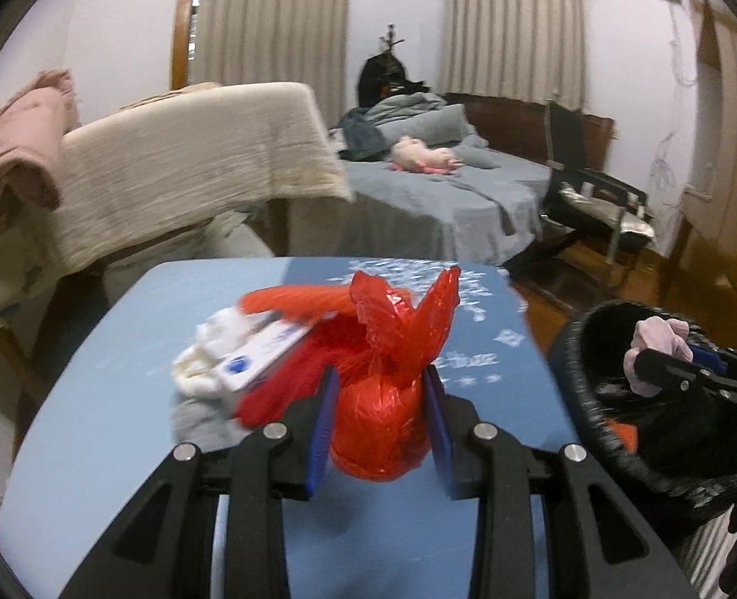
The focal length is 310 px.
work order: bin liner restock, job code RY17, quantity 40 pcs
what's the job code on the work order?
RY17
Where along the depth axis is the bin at pixel [598, 412], counting from the camera?
The bin at pixel [598, 412] lies at roughly 198 millimeters from the camera.
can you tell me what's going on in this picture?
a gripper is around a tied red plastic bag over a blue table with a pile of odds and ends on it, with a black bin to the right and an unmade bed behind.
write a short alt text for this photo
a black gripper at a red plastic bag above a cluttered blue table in a bedroom.
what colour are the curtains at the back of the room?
the curtains are a beige, greyish tan.
